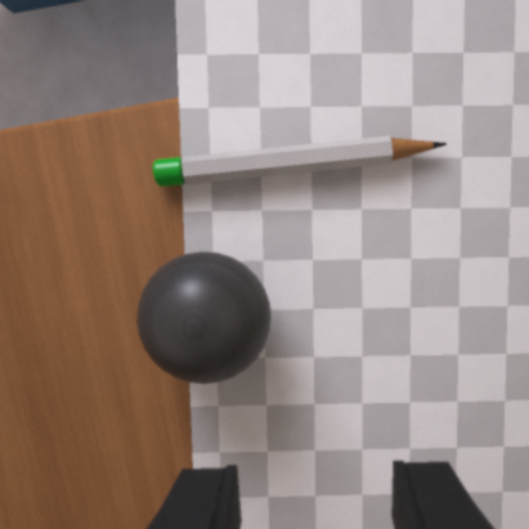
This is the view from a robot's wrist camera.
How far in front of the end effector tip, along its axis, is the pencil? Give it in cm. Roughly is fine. about 13 centimetres
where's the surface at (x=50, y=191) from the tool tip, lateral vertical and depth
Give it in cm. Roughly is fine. left 9 centimetres, up 2 centimetres and forward 14 centimetres
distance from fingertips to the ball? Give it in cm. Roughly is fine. about 10 centimetres
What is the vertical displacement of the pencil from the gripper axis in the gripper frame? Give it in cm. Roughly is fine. up 3 centimetres
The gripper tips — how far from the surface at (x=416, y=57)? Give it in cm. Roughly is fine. about 17 centimetres
